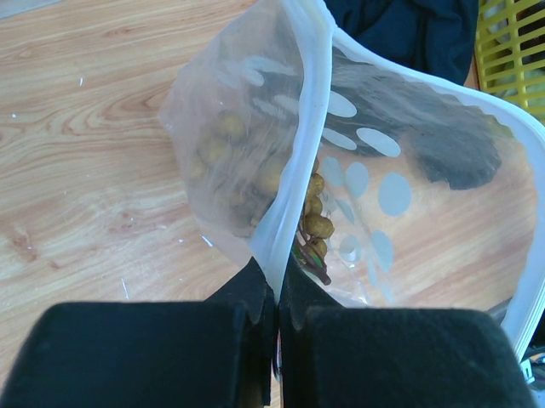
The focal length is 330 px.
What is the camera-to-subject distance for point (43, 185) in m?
0.30

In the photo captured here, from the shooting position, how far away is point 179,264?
0.34 meters

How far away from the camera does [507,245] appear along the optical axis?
446mm

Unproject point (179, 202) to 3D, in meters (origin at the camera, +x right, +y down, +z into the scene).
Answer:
(-0.099, -0.004, 0.334)

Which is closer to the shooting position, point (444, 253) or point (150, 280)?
point (150, 280)

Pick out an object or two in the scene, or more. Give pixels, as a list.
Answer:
- zipper (300, 136)

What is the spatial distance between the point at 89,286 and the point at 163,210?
0.10 m

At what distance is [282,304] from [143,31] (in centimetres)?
32.6

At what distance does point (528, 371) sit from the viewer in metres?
0.47

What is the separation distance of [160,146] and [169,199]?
0.05 m

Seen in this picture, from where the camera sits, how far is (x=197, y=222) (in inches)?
13.34

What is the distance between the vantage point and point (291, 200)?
0.07m

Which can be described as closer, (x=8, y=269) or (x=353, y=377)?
(x=353, y=377)

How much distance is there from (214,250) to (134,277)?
82 millimetres

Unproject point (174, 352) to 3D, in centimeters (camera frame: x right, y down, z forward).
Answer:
(-1.0, 1.4, 3.1)

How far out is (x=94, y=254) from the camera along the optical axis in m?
0.32

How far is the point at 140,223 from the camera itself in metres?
0.33

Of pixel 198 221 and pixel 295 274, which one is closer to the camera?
pixel 295 274
